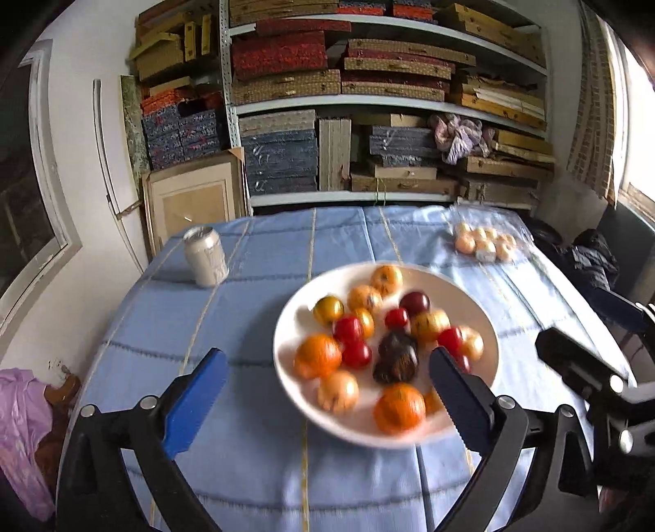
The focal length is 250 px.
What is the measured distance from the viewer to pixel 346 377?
219 mm

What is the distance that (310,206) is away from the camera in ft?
4.453

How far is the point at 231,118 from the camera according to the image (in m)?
1.028

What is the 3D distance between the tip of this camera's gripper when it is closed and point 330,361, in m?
0.110

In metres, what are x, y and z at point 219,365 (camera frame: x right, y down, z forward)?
(-0.050, 0.040, 0.102)

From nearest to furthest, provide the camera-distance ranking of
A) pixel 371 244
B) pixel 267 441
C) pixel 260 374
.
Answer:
pixel 267 441 < pixel 260 374 < pixel 371 244

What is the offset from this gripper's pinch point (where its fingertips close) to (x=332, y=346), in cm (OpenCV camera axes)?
(0.4, 3.1, 10.5)

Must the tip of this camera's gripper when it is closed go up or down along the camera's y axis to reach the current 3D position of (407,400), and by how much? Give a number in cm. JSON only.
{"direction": "down", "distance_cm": 6.7}

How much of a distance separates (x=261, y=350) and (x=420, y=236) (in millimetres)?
380

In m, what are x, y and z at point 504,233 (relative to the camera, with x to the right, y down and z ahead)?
(0.361, -0.092, 0.421)

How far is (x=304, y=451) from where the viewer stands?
0.196 metres

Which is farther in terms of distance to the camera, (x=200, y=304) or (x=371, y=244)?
(x=371, y=244)

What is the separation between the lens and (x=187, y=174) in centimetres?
109.8

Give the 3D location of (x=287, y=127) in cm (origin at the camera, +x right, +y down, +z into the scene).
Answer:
(-21.0, -76.7, 109.9)

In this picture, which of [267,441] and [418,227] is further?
[418,227]

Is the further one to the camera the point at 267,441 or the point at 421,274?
the point at 421,274

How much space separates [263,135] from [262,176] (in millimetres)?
233

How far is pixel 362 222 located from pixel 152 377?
487 millimetres

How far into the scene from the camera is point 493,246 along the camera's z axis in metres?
0.408

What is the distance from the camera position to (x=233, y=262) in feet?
1.468

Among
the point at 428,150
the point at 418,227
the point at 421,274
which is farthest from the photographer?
the point at 428,150

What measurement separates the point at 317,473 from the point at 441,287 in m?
0.280

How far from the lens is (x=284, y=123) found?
108.6 cm

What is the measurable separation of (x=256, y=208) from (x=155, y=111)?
93.4 cm

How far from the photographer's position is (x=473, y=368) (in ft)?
0.773

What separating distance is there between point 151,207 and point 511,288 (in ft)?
5.291

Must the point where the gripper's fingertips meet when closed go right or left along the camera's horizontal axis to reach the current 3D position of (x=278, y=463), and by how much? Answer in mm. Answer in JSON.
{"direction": "left", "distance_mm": 46}
